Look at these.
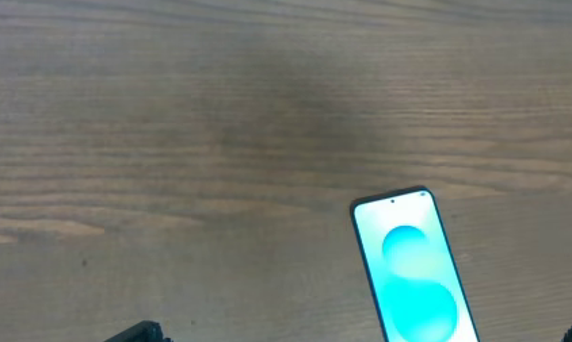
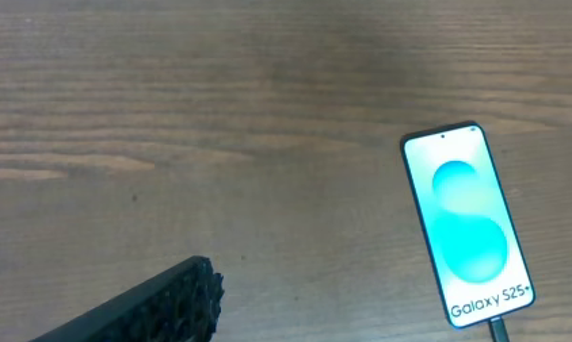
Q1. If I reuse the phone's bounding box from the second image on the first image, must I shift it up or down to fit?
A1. down

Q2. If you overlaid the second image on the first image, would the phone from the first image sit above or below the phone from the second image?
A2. below

